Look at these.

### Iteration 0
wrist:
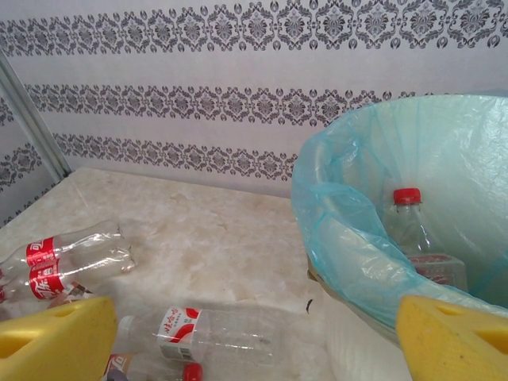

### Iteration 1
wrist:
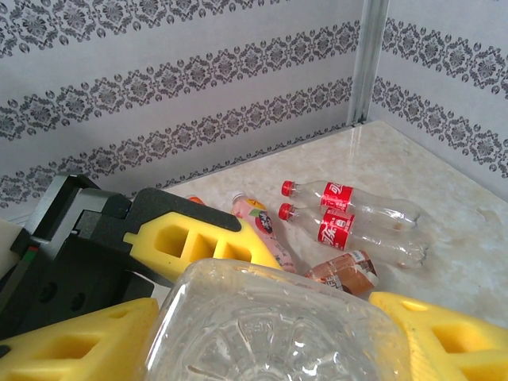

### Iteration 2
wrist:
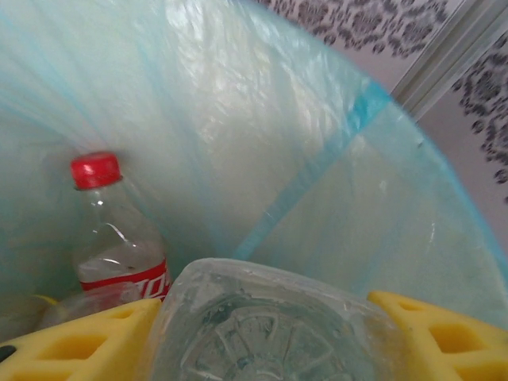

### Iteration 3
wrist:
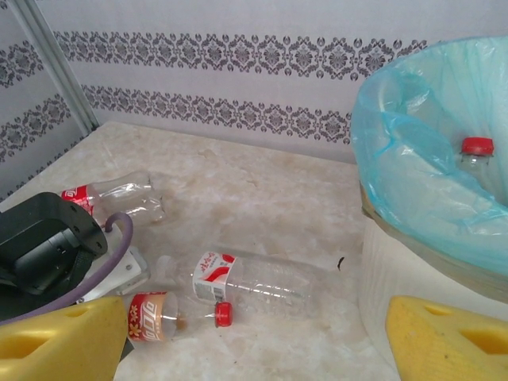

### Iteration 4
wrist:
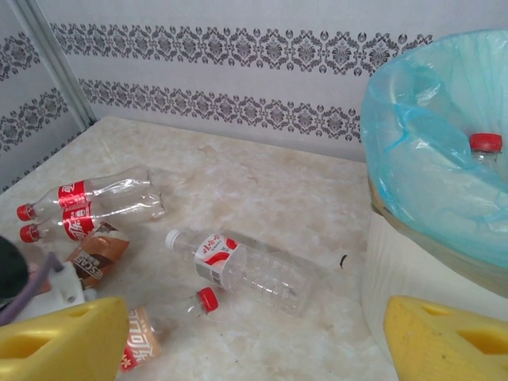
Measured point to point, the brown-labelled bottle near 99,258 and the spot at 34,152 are 50.7 centimetres apart.
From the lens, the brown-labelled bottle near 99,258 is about 45.6 centimetres away.
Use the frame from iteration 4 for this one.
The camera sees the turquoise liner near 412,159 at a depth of 18.4 centimetres.
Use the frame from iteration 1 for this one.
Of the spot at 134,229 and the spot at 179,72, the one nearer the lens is the spot at 134,229.
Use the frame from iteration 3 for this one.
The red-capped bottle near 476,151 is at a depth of 34.1 centimetres.
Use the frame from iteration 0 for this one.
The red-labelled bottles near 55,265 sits 51.7 centimetres from the camera.
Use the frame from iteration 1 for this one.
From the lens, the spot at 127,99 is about 60.1 centimetres away.
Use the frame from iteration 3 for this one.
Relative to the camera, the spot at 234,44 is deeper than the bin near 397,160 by 38.5 centimetres.
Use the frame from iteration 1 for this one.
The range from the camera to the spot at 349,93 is 82.9 centimetres.
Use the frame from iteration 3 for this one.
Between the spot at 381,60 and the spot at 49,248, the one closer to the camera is the spot at 49,248.
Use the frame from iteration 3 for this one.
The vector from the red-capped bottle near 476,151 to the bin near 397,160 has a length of 21.6 centimetres.
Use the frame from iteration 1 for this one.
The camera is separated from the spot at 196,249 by 10.8 centimetres.
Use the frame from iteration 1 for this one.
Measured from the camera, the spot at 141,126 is 64.5 centimetres away.
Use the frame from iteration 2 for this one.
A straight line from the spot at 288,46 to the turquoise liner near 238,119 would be 4.7 centimetres long.
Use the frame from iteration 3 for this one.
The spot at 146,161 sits 72.1 centimetres from the camera.
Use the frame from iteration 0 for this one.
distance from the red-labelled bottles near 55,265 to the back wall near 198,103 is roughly 38.8 centimetres
